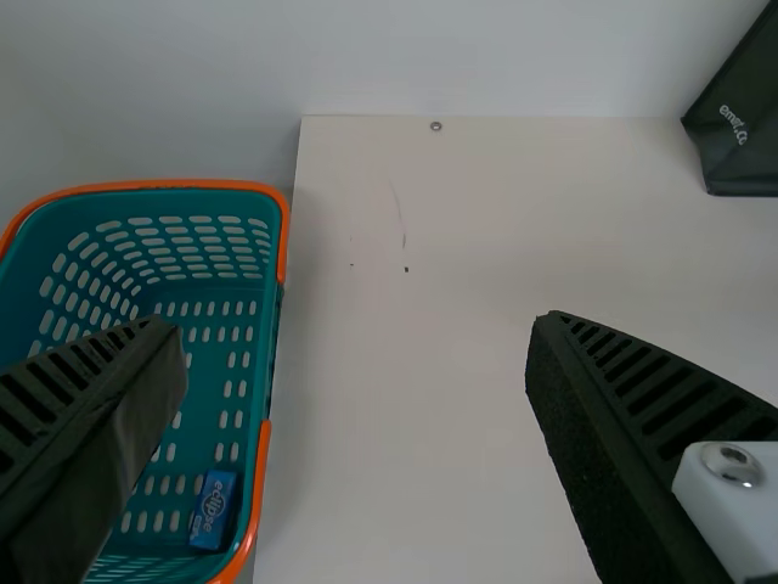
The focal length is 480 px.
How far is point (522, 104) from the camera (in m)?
0.591
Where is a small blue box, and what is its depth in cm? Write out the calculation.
Location: (213, 509)
Edge pixels: (195, 506), (229, 513)
Size in the image = sqrt((229 - 195)^2 + (513 - 506)^2) = 35 px
True size ≈ 3.9 cm
Distance = focal length * true size / size in the image = 480 * 3.9 / 35 = 53.5 cm
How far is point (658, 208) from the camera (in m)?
0.537
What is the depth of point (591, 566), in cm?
37.6
